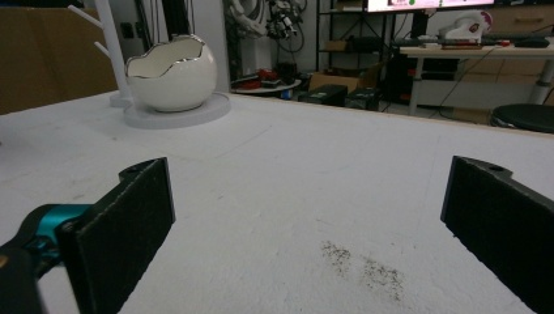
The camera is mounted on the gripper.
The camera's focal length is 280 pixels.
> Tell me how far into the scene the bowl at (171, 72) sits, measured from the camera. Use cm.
Approximately 37.2 centimeters
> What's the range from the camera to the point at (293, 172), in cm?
Approximately 26.7 centimeters
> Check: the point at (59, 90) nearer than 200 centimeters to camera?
Yes
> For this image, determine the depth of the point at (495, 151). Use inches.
Approximately 11.2 inches
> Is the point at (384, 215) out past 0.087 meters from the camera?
Yes
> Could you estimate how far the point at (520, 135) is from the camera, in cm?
Approximately 32.1 centimeters
